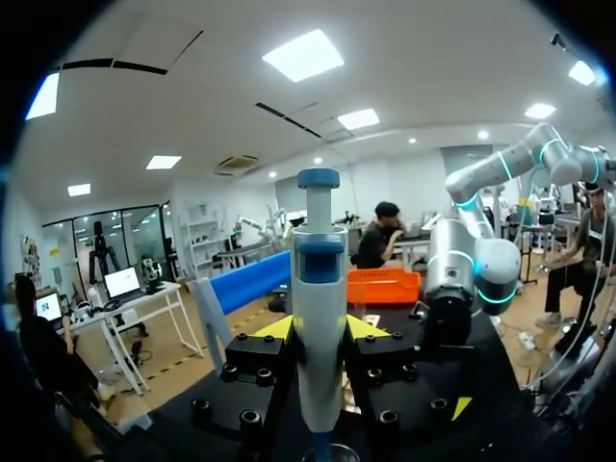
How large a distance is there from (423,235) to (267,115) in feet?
8.256

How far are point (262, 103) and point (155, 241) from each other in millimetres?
4805

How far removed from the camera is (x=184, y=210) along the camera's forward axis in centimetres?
402.5

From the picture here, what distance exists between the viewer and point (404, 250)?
186.7 centimetres

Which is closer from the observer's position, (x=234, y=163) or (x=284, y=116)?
(x=284, y=116)

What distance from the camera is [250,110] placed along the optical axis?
216.0cm

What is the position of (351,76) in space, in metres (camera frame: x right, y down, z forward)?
(0.382, -1.859, 1.735)

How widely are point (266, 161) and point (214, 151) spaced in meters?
1.430

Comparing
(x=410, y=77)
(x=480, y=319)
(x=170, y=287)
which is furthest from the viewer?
(x=410, y=77)

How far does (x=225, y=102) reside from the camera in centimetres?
182.2

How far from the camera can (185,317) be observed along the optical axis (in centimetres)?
145.9

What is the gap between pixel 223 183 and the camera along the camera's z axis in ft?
16.468

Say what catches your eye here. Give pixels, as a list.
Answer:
- pipette [320, 289]

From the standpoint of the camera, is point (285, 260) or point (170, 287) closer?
point (285, 260)

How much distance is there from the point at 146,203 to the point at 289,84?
5.034 m

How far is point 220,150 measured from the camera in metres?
3.149

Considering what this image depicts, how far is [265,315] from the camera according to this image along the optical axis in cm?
244.5

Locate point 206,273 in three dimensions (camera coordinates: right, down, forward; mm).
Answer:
(-2580, 762, 4200)
